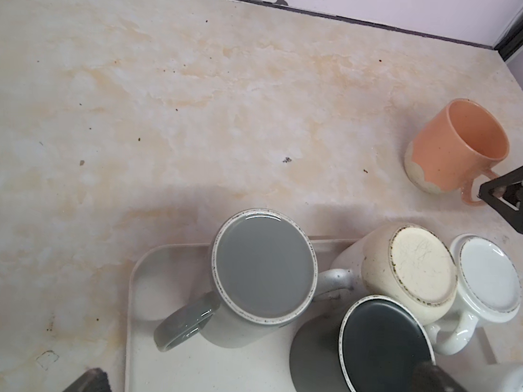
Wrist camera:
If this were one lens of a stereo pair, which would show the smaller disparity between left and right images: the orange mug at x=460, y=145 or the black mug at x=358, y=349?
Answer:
the orange mug
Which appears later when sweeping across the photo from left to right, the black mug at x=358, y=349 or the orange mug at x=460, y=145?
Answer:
the orange mug
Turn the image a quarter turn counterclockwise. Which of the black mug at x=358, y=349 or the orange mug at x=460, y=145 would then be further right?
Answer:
the black mug
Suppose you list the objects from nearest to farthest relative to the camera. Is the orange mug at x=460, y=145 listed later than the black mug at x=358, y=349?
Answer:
yes
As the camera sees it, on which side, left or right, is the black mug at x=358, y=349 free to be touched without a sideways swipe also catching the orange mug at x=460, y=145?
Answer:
left
